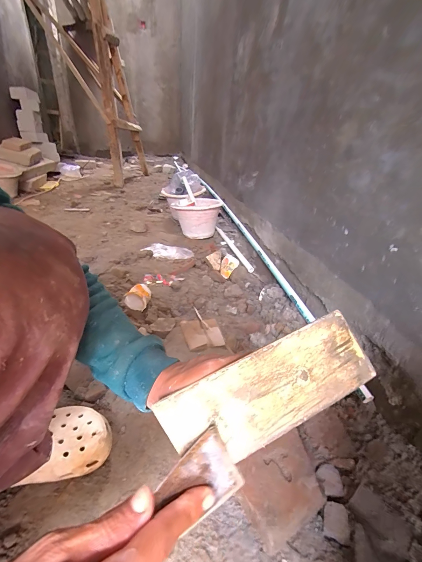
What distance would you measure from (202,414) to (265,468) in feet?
0.89

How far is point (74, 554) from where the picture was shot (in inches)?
6.20

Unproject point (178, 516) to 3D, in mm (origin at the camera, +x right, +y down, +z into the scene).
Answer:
(-23, 167, 183)

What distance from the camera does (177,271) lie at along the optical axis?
103.8 cm

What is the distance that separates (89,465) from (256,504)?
0.26m

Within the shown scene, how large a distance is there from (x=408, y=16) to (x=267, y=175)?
729 mm

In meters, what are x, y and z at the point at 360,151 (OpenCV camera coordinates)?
(0.301, -0.260, 0.522)

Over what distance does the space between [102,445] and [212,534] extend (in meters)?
0.21

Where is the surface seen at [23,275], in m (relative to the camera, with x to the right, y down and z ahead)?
(-0.125, -0.004, 0.172)

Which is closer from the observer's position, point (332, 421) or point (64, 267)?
point (64, 267)

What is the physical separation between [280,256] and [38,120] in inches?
93.24

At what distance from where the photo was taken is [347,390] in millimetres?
221

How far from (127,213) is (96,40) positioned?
4.878 feet

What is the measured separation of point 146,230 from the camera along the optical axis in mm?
1350

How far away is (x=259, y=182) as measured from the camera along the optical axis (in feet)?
3.92

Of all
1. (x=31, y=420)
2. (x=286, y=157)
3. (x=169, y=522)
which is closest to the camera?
(x=169, y=522)

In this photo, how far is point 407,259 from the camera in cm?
45.5

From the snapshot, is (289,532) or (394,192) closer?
(289,532)

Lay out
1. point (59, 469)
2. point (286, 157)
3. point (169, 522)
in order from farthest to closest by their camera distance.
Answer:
point (286, 157) → point (59, 469) → point (169, 522)

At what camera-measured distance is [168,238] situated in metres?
1.32

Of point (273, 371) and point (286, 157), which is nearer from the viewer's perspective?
point (273, 371)

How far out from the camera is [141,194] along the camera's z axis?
2059 mm

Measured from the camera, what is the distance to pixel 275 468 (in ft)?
1.34
